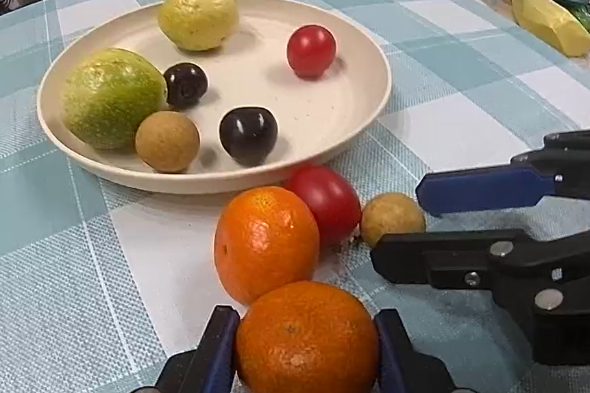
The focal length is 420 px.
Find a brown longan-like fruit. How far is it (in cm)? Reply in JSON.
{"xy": [168, 142], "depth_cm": 17.0}
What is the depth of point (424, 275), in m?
0.137
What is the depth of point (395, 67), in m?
0.278
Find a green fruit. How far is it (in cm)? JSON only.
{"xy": [112, 97], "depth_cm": 16.5}
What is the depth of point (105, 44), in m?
0.244
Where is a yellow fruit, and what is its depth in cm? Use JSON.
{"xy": [199, 15], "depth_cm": 23.2}
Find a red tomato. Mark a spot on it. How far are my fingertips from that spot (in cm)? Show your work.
Where the fingertips would meet: pixel (304, 318), depth: about 13.1 cm
Red tomato: pixel (312, 51), depth: about 23.2 cm
Forward = object depth - fingertip depth = 23.2 - 13.1 = 10.1 cm
Right of the fingertips: about 0.4 cm
Down from the fingertips: about -12.5 cm
Total distance = sqrt(forward^2 + right^2 + down^2) = sqrt(10.1^2 + 0.4^2 + (-12.5)^2) = 16.1 cm
